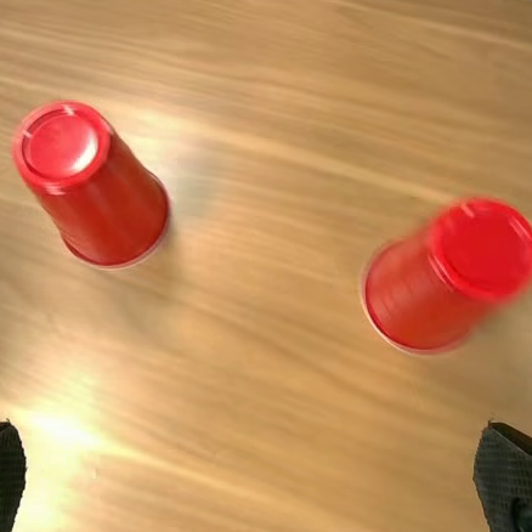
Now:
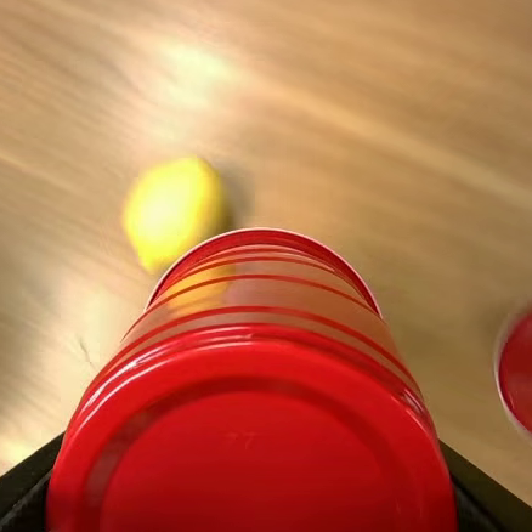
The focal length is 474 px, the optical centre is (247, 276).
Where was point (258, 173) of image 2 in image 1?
[173, 181]
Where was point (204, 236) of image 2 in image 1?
hidden
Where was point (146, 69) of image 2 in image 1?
hidden
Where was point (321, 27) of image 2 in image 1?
[210, 80]
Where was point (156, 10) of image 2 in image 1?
[92, 80]
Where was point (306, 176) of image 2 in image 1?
[208, 180]
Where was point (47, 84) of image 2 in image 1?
[16, 137]
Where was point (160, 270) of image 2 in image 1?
hidden
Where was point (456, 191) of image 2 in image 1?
[317, 178]
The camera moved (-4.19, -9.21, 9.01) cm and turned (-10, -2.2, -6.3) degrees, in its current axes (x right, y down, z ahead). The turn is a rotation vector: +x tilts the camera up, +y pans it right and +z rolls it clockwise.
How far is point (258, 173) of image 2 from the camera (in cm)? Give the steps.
In image 1: (173, 181)
Lens distortion: small
Without the rotation = (173, 181) rotated by (10, 2.2, 6.3) degrees = (204, 85)
Shift in y = 85 - 173 = -88 px
Pixels from centre = 85 - 276 = -191 px
Depth = (focal length * move down - pixels from centre * move ahead) / shift = (474 * (-9.21) - (-191) * 9.01) / (-88) = (-4365.54 - (-1720.91)) / (-88) = -2644.63 / (-88) = 30.1 cm
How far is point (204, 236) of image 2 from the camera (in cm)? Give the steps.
In image 1: hidden, so can't triangulate
Depth ~ 26.1 cm
